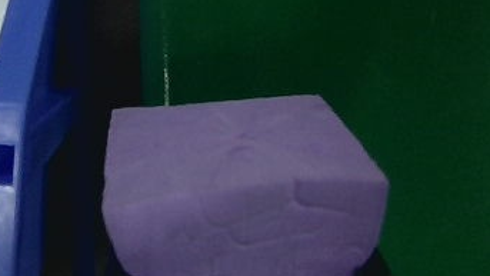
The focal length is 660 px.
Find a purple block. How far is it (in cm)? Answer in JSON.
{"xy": [245, 206], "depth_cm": 14.1}
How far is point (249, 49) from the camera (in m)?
0.242
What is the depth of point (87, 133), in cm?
30.6
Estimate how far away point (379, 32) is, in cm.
24.4
